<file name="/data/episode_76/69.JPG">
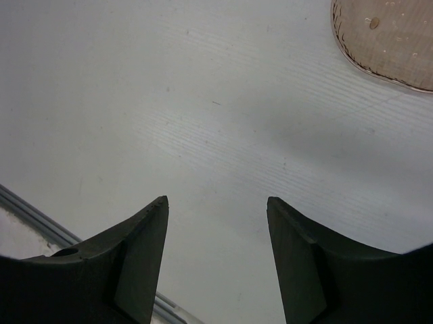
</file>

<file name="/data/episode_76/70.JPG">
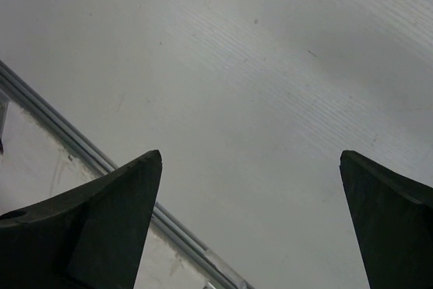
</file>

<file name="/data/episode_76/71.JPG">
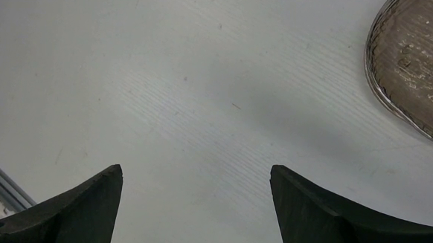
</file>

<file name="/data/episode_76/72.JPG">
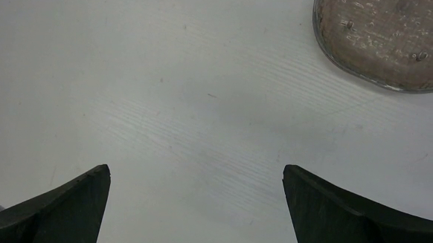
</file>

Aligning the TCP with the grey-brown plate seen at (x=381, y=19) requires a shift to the right.
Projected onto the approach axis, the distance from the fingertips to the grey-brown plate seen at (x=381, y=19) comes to 15.7 centimeters.
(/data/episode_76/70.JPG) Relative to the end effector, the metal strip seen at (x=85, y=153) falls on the left.
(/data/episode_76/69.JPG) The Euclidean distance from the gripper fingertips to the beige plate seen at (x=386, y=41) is 18.7 centimeters.
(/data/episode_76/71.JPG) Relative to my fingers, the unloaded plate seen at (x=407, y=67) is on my right.
